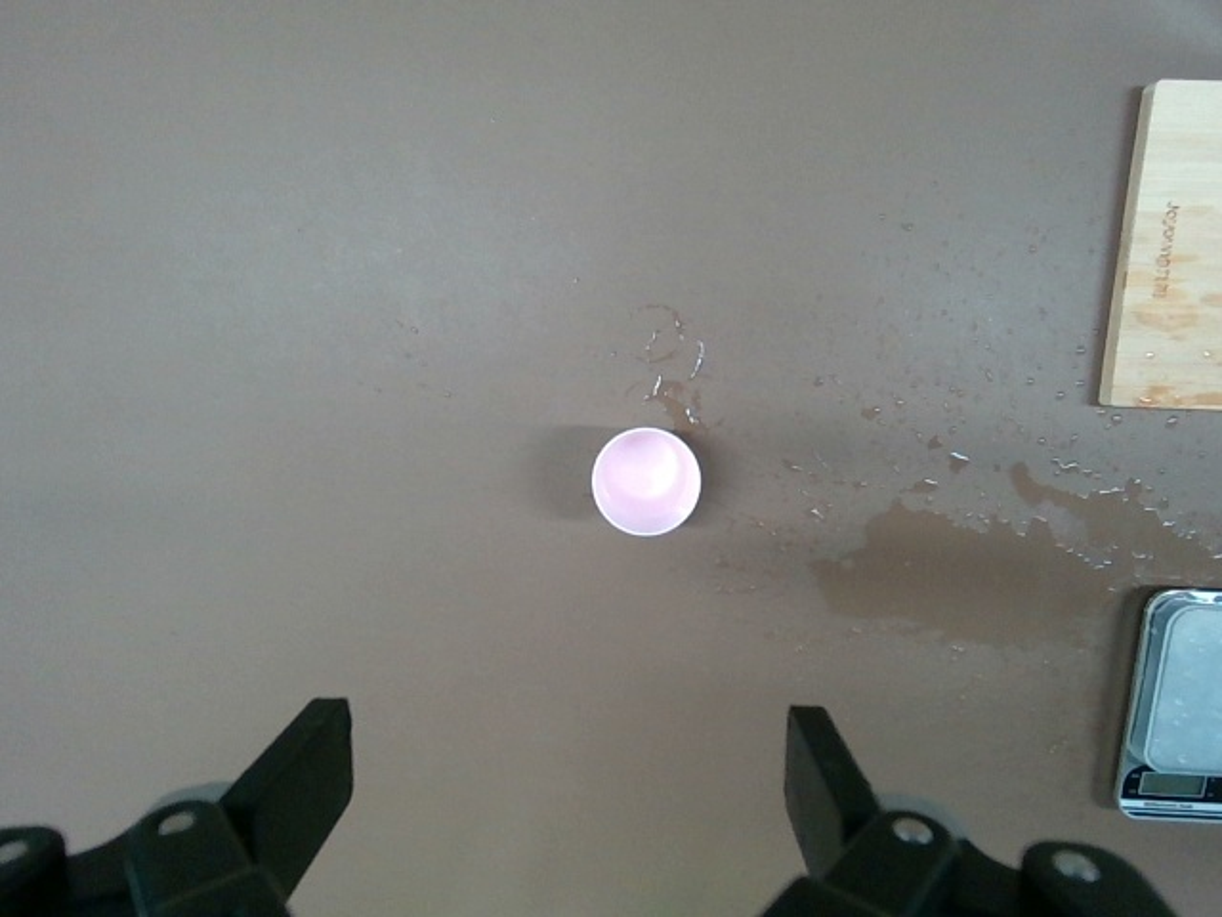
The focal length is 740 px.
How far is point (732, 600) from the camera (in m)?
0.620
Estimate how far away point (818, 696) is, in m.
0.632
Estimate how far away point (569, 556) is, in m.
0.615
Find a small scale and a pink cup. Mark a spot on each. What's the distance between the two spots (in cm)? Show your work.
Small scale: pixel (1169, 782), depth ≈ 61.7 cm
Pink cup: pixel (646, 472), depth ≈ 59.2 cm
Gap across the image ≈ 51.2 cm
Depth gap = 61.7 − 59.2 = 2.5 cm
Total distance = √(gap across the image² + depth gap²) = √(51.2² + 2.5²) = 51.3 cm
